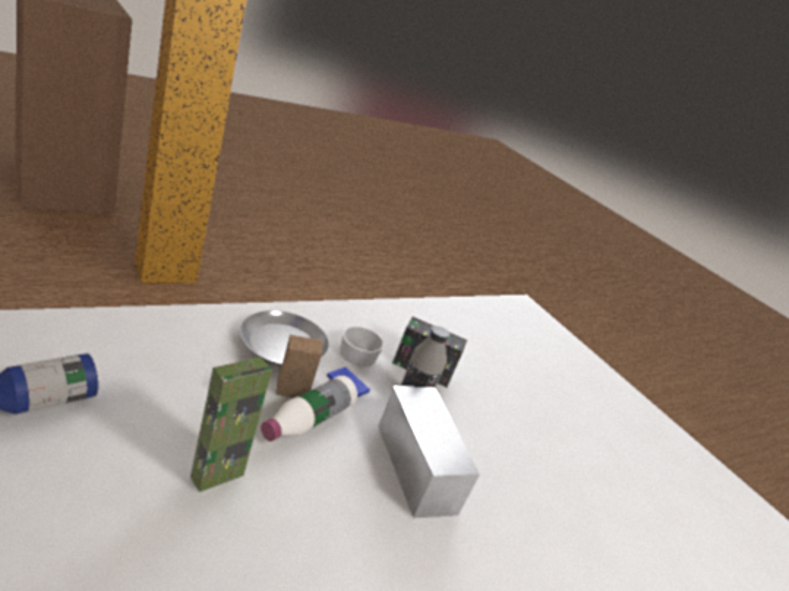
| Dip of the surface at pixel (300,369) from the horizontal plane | 90° |
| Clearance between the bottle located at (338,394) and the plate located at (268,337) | 5.9cm |
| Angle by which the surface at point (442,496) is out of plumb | 0° |
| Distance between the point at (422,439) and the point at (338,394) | 16.0cm |
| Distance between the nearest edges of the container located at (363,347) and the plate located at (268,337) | 2.2cm |
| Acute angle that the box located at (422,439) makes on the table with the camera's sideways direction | 72° |
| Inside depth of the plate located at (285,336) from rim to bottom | 1.7cm |
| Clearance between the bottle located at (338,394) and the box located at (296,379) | 0.7cm |
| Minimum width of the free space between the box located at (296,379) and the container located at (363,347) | 10.7cm |
